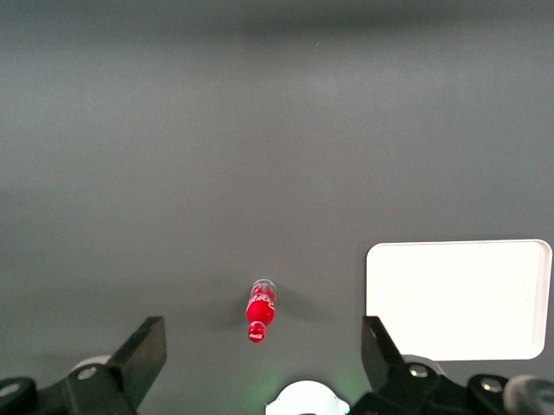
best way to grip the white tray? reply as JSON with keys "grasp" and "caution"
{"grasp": "pinch the raised rim", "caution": "keep it level when lifting"}
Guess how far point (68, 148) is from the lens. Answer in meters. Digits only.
0.678
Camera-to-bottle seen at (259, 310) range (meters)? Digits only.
0.586
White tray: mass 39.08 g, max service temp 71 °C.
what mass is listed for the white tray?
The white tray's listed mass is 39.08 g.
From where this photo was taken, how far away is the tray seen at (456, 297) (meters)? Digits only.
0.705
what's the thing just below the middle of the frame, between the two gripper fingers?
a small red bottle
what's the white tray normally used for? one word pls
Carrying
